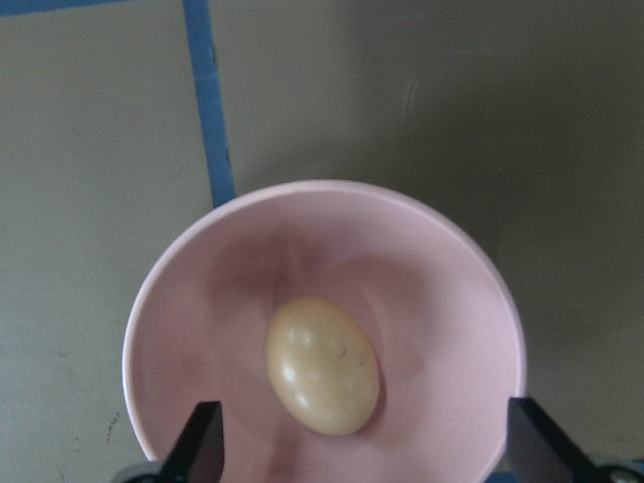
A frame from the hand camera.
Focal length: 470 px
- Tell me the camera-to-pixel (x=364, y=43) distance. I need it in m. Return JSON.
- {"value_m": 0.187}
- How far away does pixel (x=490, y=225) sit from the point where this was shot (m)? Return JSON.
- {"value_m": 0.201}
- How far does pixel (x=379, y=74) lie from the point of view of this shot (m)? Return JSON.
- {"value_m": 0.189}
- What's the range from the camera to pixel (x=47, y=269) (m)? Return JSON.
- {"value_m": 0.204}
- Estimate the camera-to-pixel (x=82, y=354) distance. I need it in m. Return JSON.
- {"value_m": 0.212}
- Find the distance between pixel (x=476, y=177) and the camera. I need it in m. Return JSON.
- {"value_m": 0.197}
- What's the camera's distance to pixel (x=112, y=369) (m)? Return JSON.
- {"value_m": 0.214}
